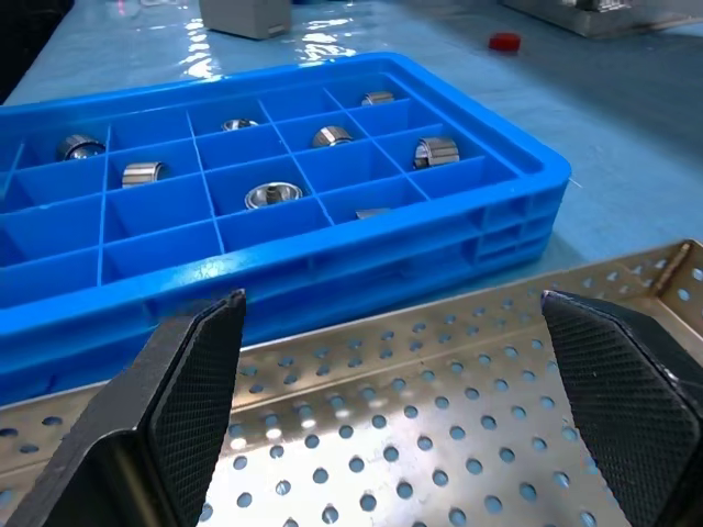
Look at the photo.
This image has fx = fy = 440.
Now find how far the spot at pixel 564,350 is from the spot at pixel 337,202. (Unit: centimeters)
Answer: approximately 16.5 centimeters
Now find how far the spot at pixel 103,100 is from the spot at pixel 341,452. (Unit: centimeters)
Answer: approximately 27.0 centimeters
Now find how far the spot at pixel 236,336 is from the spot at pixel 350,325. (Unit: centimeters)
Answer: approximately 8.7 centimeters
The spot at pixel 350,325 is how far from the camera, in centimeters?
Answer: approximately 17.6 centimeters
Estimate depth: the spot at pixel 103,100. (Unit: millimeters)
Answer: approximately 286 millimeters
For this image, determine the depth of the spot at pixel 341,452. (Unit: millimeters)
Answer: approximately 175 millimeters
